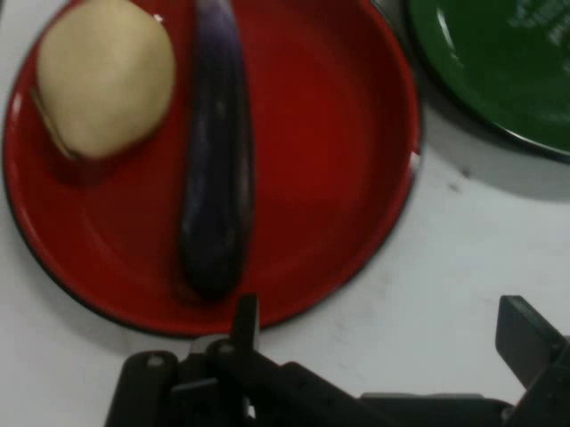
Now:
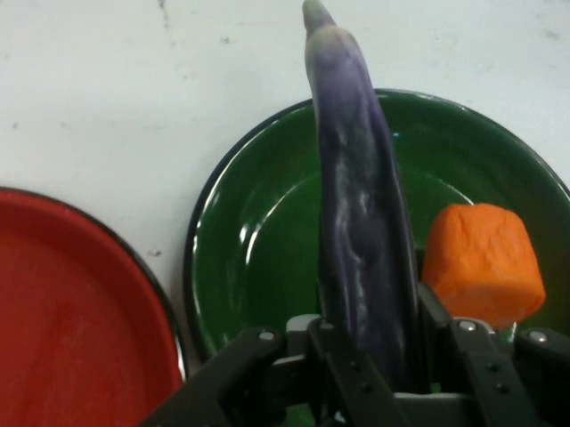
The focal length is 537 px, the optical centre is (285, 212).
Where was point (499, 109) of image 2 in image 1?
out of view
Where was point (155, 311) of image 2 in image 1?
[380, 24]
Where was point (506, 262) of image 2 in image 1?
out of view
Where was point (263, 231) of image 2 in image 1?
out of view
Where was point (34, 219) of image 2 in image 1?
out of view
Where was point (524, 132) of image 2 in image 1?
out of view
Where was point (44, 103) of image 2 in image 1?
out of view
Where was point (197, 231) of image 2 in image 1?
out of view
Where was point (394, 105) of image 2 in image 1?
out of view
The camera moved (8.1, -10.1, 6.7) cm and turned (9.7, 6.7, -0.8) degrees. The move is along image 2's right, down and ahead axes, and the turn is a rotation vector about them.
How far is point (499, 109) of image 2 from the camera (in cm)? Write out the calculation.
Match in image 1: out of view, so can't triangulate
Depth by eye ≈ 36.1 cm
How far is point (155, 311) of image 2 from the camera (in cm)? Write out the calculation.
Match in image 1: (380, 24)
Lens distortion: small
With the camera's turn undone = (380, 24) rotated by (-9.7, -6.7, 0.8) degrees = (315, 124)
Shift in y = 124 - 311 = -187 px
Pixels from centre = 124 - 212 = -88 px
Depth = (focal length · move down - pixels from centre · move ahead) / shift = (537 · (-10.1) - (-88) · 6.7) / (-187) = (-5423.7 - (-589.6)) / (-187) = -4834.1 / (-187) = 25.9 cm
